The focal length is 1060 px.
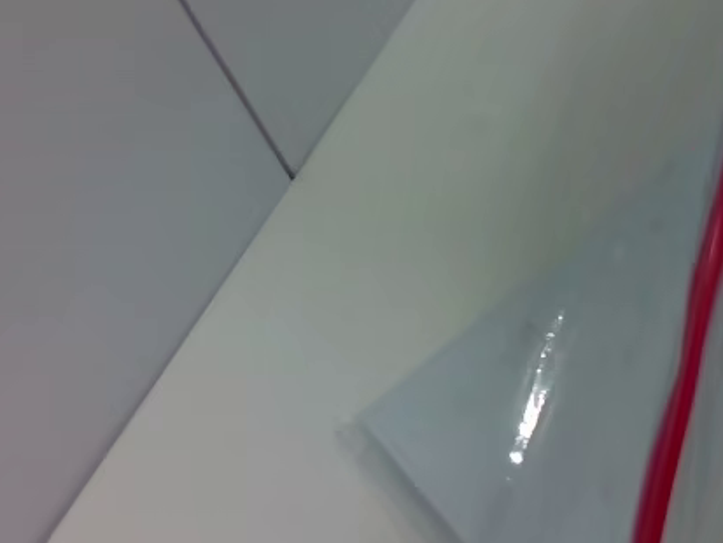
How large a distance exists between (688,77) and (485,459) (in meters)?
0.182

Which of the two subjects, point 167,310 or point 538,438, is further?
point 167,310

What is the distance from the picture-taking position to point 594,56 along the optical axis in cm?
46.1

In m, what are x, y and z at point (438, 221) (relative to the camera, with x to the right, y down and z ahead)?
(0.032, -0.020, 0.436)

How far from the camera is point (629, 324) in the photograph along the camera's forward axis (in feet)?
1.203

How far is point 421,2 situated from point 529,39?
77mm

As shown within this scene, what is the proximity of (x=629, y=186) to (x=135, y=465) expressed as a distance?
0.219 meters

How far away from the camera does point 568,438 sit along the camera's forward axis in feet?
1.144

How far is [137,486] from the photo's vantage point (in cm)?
41.4

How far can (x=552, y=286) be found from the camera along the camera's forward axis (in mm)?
391

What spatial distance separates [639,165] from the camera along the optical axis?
411 millimetres

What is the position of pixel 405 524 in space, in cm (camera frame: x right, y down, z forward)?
(1.4, 8.3, 35.3)

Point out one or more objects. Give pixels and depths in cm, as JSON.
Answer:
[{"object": "zipper", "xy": [708, 272], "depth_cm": 36.7}, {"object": "bag", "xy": [568, 445], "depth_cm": 34.7}]

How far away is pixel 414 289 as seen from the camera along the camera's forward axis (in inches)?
16.44

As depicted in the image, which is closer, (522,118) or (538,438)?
(538,438)

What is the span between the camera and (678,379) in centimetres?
34.6

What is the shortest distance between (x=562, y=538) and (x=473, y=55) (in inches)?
9.77
